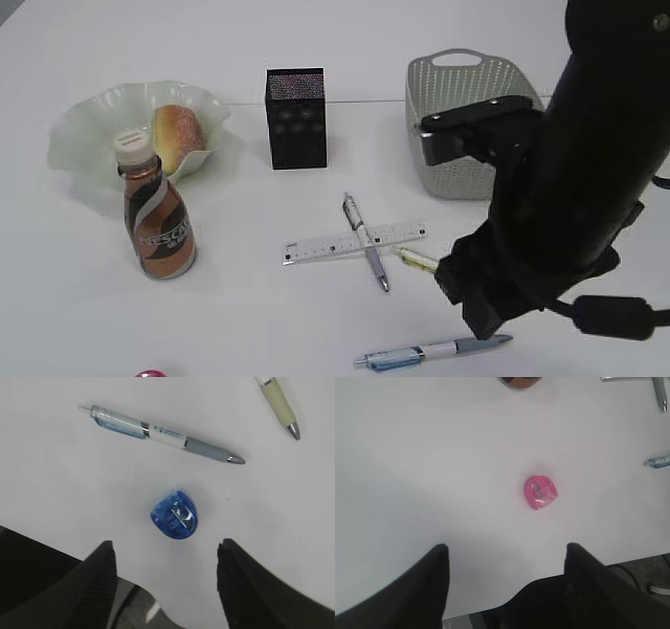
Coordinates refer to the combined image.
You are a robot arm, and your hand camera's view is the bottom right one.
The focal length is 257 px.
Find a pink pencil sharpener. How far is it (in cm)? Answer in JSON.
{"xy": [540, 492], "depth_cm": 31.8}
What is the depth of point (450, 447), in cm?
29.7
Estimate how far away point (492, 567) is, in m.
0.32
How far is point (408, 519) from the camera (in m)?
0.29
